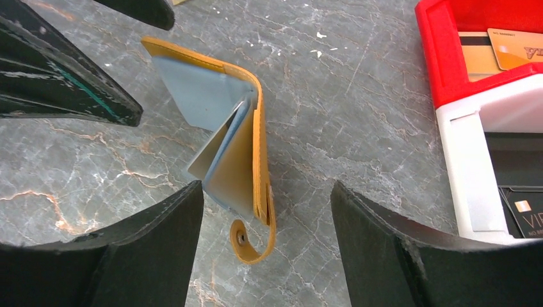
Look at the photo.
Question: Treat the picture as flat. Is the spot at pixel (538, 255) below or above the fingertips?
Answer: In the picture, the spot at pixel (538, 255) is below the fingertips.

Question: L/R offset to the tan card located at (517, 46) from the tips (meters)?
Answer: Just about 0.260 meters to the right.

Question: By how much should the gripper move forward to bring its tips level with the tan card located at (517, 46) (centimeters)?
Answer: The tan card located at (517, 46) is 18.7 centimeters ahead.

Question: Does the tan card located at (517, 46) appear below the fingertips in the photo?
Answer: No.

